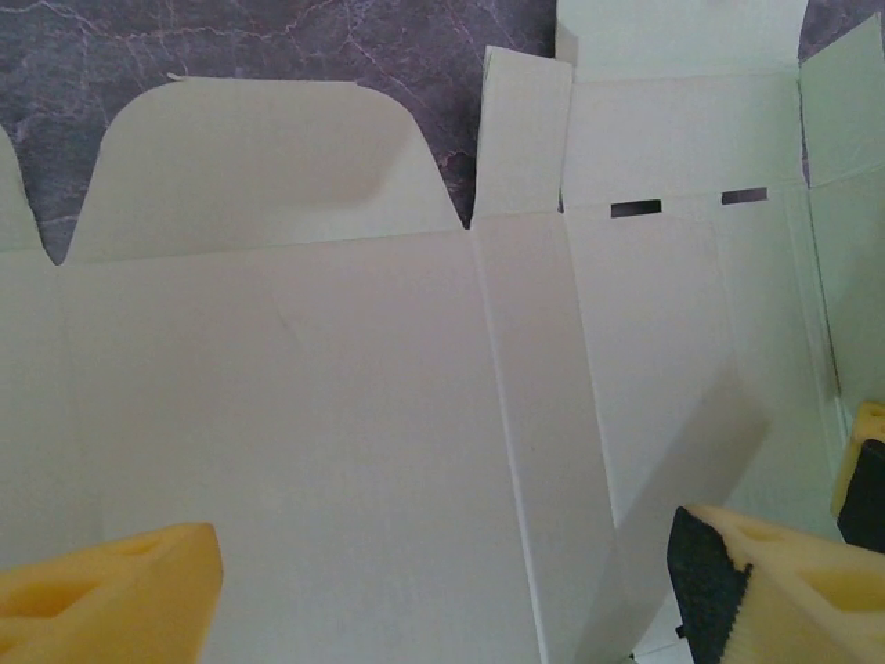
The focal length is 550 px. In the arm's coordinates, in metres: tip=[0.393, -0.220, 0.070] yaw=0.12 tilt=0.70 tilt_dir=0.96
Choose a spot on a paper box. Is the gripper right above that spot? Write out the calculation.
Paper box: pixel (440, 432)
Where the gripper would land: (341, 475)
Gap right in the picture ≈ 0.029 m
Gap up in the picture ≈ 0.009 m
Picture right, in the arm's axes = (cos(yaw), sin(yaw)) = (cos(0.12), sin(0.12)) = (0.993, 0.120)
Picture up, in the arm's axes = (-sin(yaw), cos(yaw)) = (-0.120, 0.993)
Move = gap right * picture right + gap up * picture up = 0.029 * (0.993, 0.120) + 0.009 * (-0.120, 0.993) = (0.028, 0.012) m
Goal = tip + move = (0.393, -0.220) + (0.028, 0.012) = (0.421, -0.208) m
Distance to move = sqrt(0.028^2 + 0.012^2) = 0.030 m
Lined up (within 0.02 m)? 0.030 >= 0.02, so no
